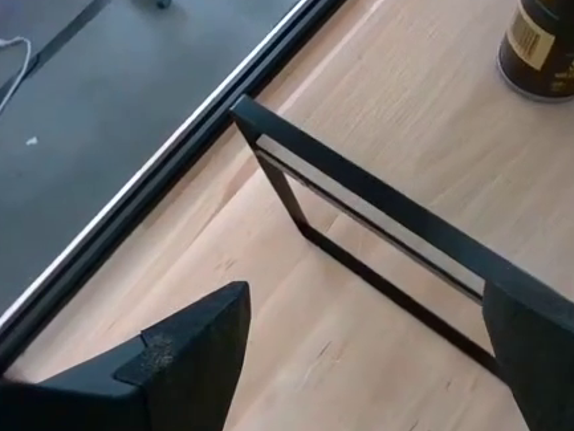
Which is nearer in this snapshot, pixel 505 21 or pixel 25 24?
pixel 505 21

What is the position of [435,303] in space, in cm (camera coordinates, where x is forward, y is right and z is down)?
(31.8, 11.3, 6.7)

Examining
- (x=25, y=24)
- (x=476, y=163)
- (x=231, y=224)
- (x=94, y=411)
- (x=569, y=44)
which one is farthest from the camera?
(x=25, y=24)

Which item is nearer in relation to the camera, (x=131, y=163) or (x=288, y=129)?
(x=288, y=129)

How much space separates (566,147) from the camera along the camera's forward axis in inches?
7.45

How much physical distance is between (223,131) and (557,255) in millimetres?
317

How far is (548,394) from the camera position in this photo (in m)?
0.075

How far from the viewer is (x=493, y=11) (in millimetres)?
224

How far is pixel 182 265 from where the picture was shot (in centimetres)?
38.2

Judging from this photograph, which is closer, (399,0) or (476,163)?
(476,163)

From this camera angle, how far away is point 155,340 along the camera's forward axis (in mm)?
73

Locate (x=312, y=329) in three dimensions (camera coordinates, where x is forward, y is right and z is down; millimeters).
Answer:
(334, 20, 89)

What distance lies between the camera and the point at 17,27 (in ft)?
5.983

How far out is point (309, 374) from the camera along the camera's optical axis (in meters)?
0.323

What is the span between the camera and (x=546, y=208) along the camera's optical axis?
0.182 meters

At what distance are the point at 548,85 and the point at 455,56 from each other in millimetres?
50

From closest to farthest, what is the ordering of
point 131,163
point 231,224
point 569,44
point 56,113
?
point 569,44, point 231,224, point 131,163, point 56,113

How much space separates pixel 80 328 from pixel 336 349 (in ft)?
0.736

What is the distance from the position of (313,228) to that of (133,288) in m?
0.167

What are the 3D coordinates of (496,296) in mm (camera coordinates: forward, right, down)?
(94, 48, 19)

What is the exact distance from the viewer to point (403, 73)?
22.4cm

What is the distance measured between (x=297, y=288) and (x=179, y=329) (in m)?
0.276

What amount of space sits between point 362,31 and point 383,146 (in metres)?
0.074
